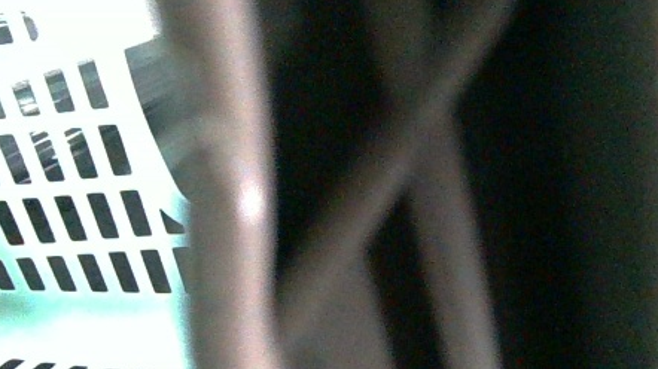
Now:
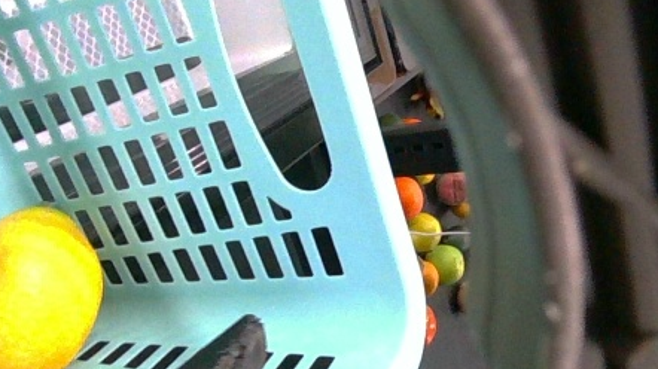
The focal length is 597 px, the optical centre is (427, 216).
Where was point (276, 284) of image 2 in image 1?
[98, 303]
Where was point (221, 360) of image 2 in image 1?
on the gripper
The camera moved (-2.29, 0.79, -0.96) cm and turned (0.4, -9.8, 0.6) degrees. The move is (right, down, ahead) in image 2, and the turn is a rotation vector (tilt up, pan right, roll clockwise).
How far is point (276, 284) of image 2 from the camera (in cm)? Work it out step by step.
Match in image 1: (98, 303)
Lens distortion: small
Corrected for the turn = (98, 303) rotated by (-0.4, 9.8, -0.6) degrees = (221, 303)
Shift in x = 221 − 276 = -55 px
Pixels from centre = 221 − 427 = -206 px
Depth = (focal length × move right − pixels from centre × move ahead) ÷ shift = (597 × (-2.29) − (-206) × (-0.96)) ÷ (-55) = (-1367.13 − 197.76) ÷ (-55) = -1564.89 ÷ (-55) = 28.5 cm
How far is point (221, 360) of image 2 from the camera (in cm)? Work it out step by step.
Match in image 1: it moves with the camera, so can't triangulate
Depth by eye ≈ 8.4 cm
